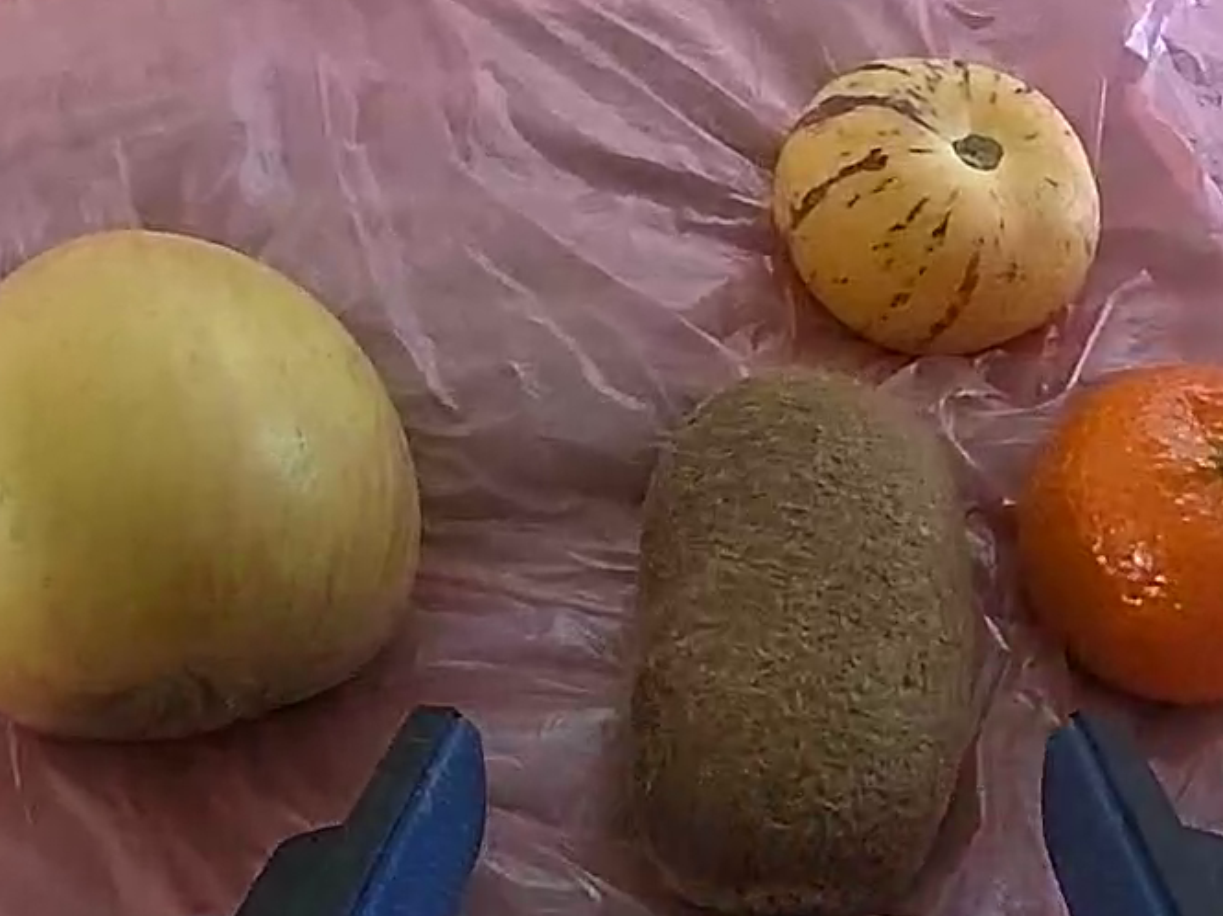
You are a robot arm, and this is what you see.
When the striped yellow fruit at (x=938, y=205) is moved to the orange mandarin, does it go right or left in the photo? right
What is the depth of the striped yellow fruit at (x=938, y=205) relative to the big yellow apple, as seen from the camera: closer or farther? farther
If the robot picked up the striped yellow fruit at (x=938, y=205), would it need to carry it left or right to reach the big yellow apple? left
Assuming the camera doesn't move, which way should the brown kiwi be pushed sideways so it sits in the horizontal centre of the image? left
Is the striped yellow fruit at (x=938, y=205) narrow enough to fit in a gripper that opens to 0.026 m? No
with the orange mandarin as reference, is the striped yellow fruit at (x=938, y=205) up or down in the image up
